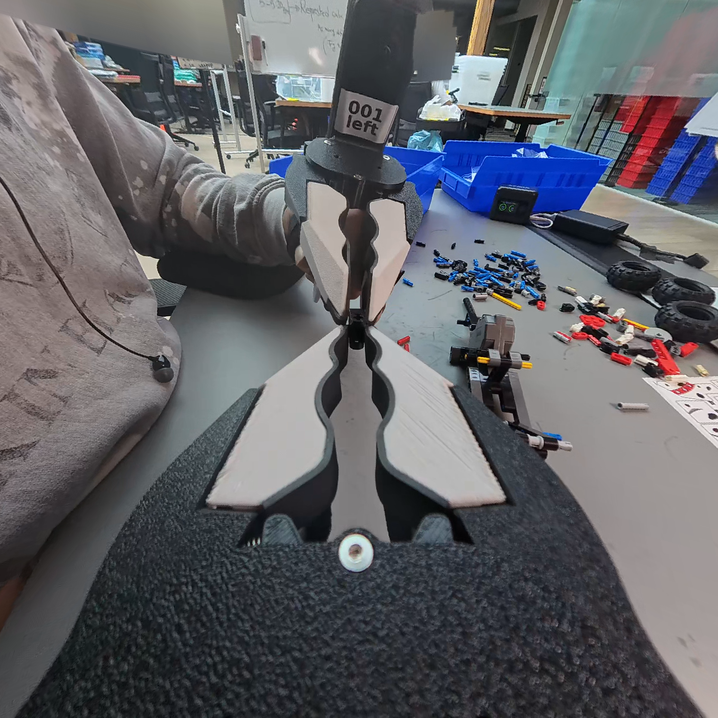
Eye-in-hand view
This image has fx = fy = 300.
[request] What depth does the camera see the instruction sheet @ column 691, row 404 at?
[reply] 25.9 cm.
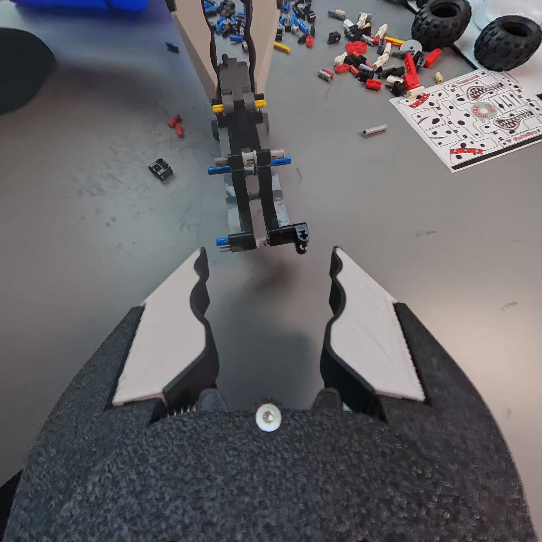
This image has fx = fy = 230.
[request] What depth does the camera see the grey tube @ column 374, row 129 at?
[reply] 22.1 cm.
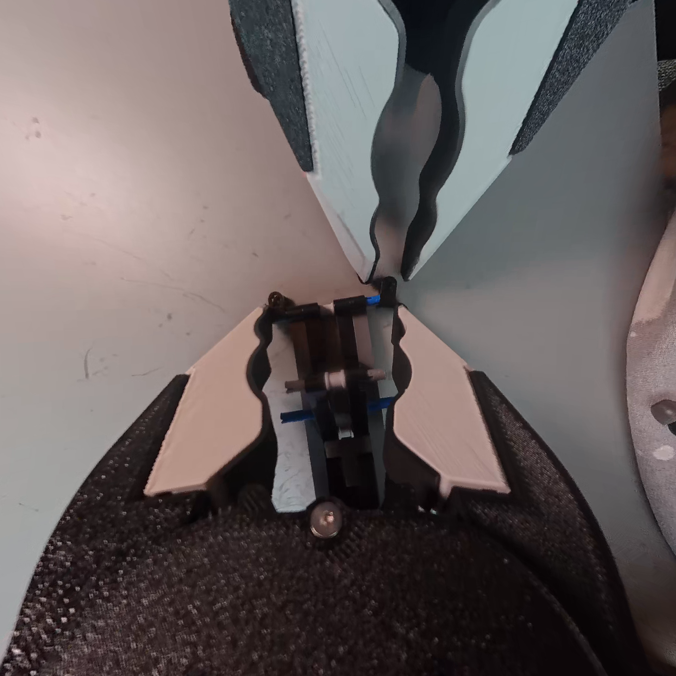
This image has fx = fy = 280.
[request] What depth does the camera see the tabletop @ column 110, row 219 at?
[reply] 15.0 cm.
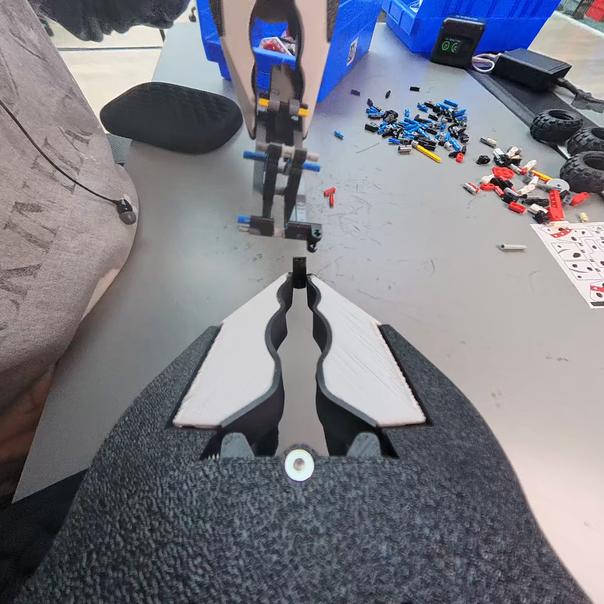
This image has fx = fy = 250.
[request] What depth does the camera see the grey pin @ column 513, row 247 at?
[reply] 25.6 cm.
